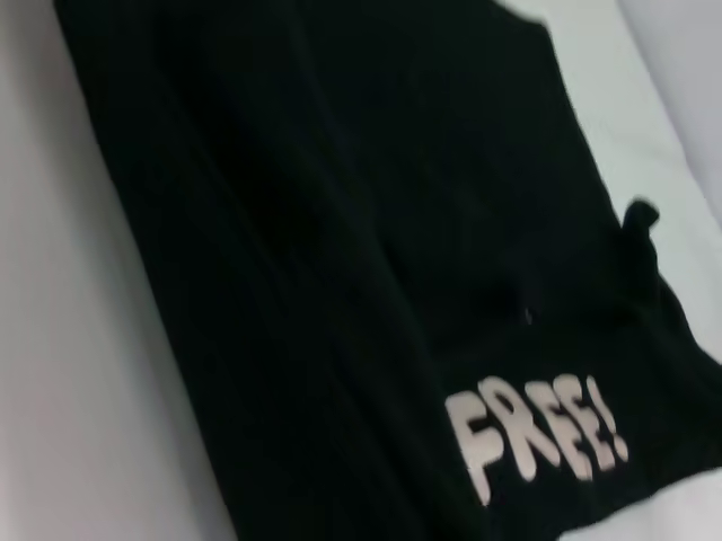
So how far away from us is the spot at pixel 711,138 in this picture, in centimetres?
86.0 cm from the camera.
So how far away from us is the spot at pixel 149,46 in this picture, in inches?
The depth is 10.8 in.
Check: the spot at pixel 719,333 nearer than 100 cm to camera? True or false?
True.
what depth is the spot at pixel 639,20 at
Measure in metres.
The spot at pixel 639,20 sits about 0.921 m away.
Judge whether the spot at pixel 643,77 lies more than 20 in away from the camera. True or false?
True.
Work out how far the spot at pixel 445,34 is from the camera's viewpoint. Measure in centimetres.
The camera is 50.3 cm from the spot at pixel 445,34.
